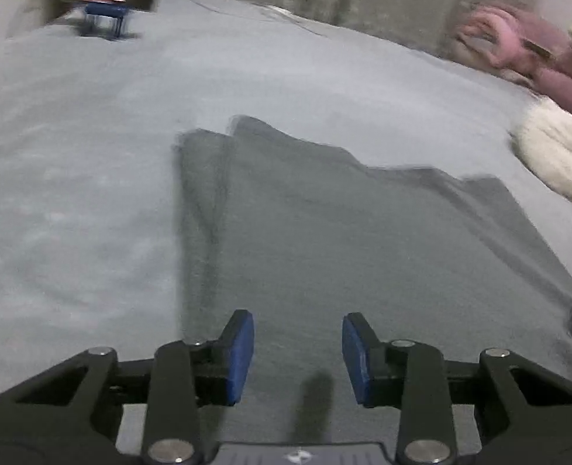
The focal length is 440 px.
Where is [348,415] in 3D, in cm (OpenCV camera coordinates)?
(2.5, 7.5, 16.5)

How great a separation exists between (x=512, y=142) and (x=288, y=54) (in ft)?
1.401

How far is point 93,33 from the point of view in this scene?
1.937ft

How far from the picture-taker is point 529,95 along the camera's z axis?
134.0 cm

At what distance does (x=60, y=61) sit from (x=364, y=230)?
1.340 feet

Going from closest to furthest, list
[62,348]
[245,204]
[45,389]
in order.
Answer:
[45,389]
[62,348]
[245,204]

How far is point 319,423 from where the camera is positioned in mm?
160

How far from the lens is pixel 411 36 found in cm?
223.0

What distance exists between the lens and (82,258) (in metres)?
0.208

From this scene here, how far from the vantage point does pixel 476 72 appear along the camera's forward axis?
1.336 meters

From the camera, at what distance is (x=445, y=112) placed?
693mm

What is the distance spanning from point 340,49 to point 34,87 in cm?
72.5

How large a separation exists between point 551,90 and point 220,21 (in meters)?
1.191

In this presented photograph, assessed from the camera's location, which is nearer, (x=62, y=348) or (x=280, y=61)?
(x=62, y=348)

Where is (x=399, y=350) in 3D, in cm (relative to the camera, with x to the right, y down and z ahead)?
(2.9, 3.0, 10.5)

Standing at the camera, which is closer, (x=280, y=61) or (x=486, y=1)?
(x=280, y=61)

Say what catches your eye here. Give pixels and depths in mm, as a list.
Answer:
- grey folded cloth (353, 236): 271 mm
- bed (2, 178): 236 mm

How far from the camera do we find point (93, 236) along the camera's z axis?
8.81 inches
